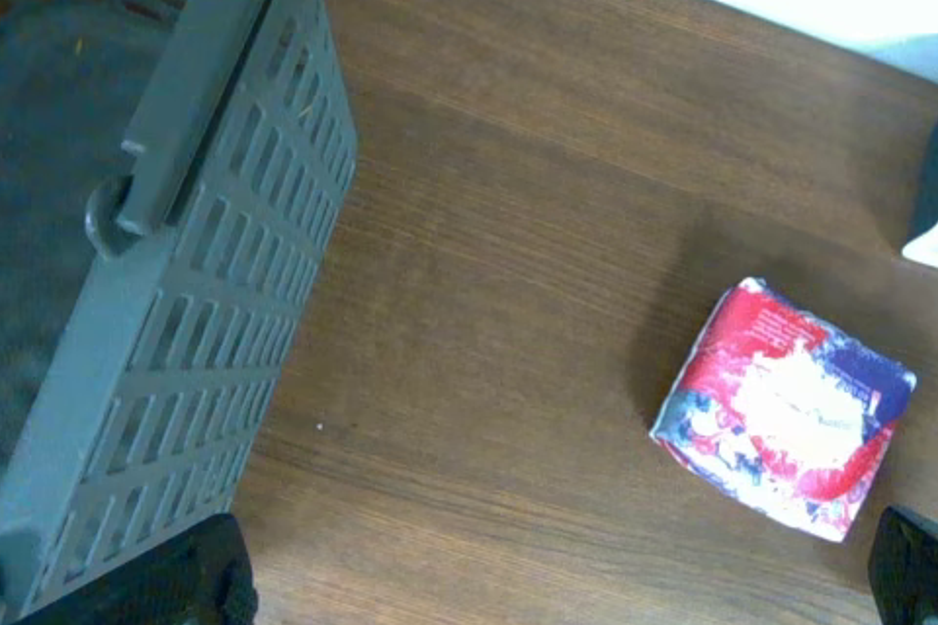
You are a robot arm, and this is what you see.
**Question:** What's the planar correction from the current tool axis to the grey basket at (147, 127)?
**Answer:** Left: 11.1 centimeters, up: 4.5 centimeters.

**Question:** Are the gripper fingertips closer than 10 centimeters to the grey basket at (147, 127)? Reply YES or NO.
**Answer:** NO.

